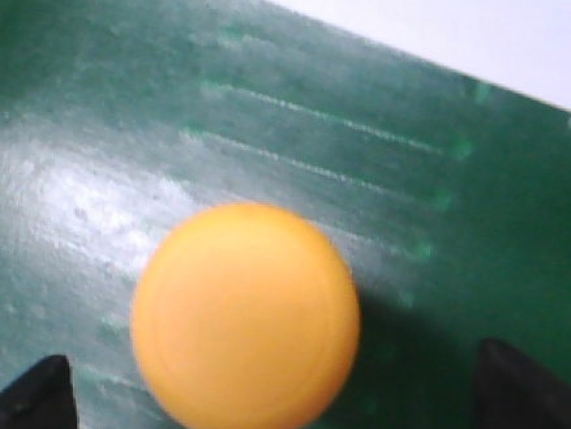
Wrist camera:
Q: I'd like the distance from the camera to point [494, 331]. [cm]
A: 17.4 centimeters.
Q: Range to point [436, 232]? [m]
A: 0.178 meters.
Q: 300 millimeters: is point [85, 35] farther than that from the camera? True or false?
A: False.
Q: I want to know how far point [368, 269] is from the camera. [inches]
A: 7.0 inches.
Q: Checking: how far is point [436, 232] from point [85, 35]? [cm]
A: 11.7 centimeters.
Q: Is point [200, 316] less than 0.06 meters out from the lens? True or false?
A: False.
